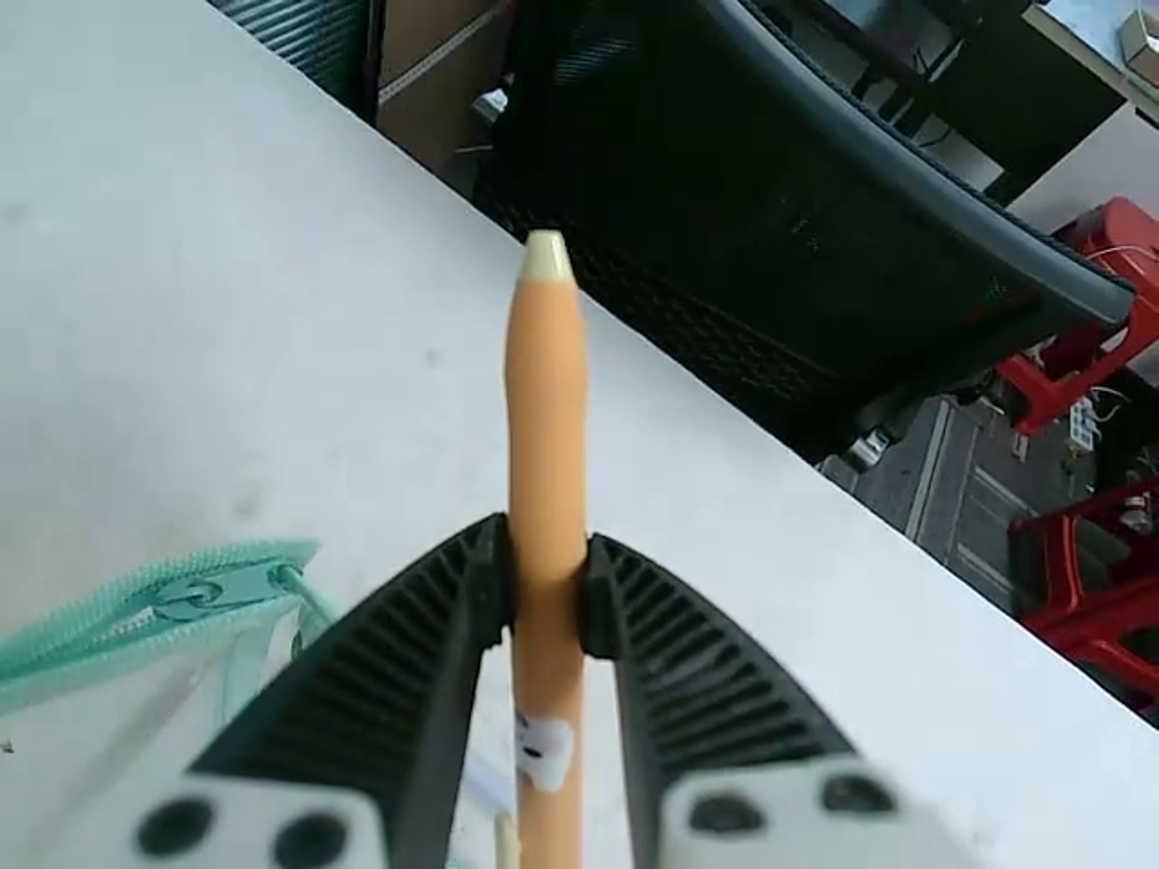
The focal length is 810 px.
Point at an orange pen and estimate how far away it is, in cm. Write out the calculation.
Pixel: (547, 399)
Edge pixels: (513, 549), (585, 549)
Apparent size = 585 - 513 = 72 px
Physical size: about 1.2 cm
Distance = focal length * physical size / apparent size = 810 * 1.2 / 72 = 13.5 cm
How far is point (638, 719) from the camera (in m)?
0.098
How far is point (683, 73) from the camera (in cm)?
53.5
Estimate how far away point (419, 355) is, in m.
0.473
